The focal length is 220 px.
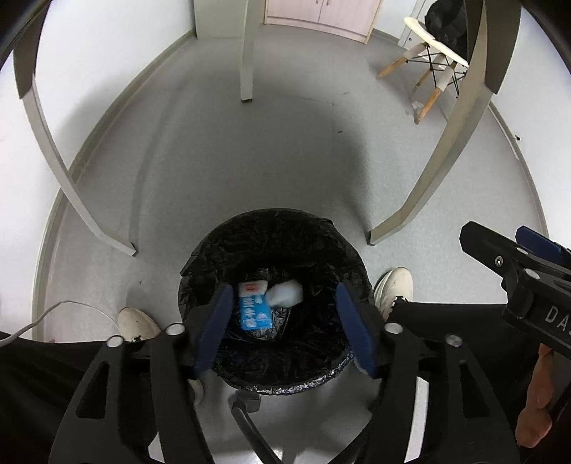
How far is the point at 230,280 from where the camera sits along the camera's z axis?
0.422 metres

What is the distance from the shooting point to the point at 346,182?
62.7 cm

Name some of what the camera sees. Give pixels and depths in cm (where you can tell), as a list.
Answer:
- pale crumpled tissue (285, 293)
- blue-and-white milk carton (253, 308): 43.2 cm
- black-lined trash bin (274, 235): 34.9 cm

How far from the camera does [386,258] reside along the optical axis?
0.563 meters

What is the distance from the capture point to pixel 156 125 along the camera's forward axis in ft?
2.088

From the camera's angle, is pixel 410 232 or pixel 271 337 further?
pixel 410 232

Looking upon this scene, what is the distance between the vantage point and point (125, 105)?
66.3 cm

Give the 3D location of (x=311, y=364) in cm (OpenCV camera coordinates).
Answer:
(4.0, 18.8, 27.4)

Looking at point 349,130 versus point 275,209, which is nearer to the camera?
point 275,209

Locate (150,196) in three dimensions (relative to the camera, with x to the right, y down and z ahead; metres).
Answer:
(-0.386, -0.109, 0.550)

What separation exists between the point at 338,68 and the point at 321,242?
3.444 feet

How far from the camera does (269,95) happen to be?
0.726 m

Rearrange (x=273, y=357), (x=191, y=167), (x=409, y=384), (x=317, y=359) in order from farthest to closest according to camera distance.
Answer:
(x=191, y=167) → (x=273, y=357) → (x=317, y=359) → (x=409, y=384)

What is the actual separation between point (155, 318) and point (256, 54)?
3.998 feet

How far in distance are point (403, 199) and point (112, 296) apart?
3.034 feet

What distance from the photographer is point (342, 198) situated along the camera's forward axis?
607mm

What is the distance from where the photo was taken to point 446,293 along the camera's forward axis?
1.800 ft

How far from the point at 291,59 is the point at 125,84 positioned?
82.0 cm
